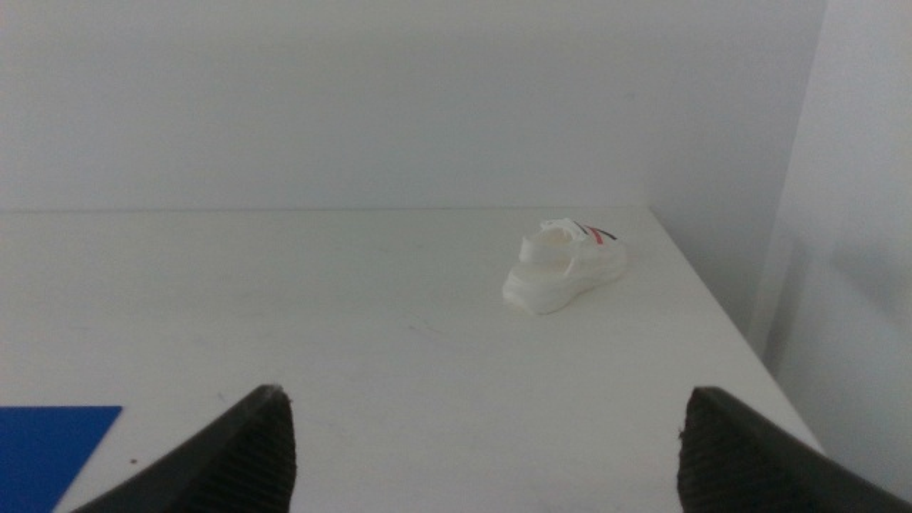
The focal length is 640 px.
How far must the end effector move forward until its tips are level with the white shoe? Reply in plain English.
35.0 cm more.
side-to-side offset of the white shoe from fingertips
Reply in plain English.
It's 8.0 cm to the right.
